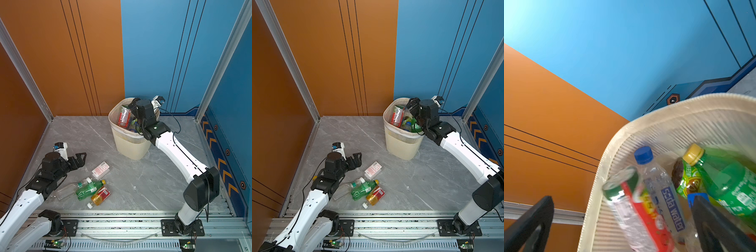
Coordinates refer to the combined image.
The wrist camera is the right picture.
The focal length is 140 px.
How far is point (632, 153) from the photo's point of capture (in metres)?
0.27

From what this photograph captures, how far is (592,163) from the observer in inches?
21.71

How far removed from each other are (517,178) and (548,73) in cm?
42.8

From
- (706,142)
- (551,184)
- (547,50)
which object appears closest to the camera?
(706,142)

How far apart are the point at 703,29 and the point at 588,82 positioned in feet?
1.00

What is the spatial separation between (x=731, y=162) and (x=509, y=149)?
56.6cm

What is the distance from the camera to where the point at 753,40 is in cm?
39.2

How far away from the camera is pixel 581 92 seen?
369 mm

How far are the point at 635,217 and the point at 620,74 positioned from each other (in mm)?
298

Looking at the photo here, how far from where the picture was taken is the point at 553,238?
2.129ft

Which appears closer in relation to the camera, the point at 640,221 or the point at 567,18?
the point at 640,221

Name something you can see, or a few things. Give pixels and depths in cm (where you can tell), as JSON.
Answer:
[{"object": "red-labelled bottle", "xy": [632, 214], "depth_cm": 18.8}, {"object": "soda water bottle", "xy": [663, 185]}, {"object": "green bottle", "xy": [737, 189], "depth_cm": 18.2}]

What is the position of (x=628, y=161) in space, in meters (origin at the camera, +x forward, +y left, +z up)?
(0.269, 0.005, -0.062)

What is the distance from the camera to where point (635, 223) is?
188 millimetres

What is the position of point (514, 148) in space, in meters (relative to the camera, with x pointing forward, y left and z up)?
(0.428, 0.367, -0.066)

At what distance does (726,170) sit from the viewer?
19.4cm

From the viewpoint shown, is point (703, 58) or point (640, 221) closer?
point (640, 221)

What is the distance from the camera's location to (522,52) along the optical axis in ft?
0.94
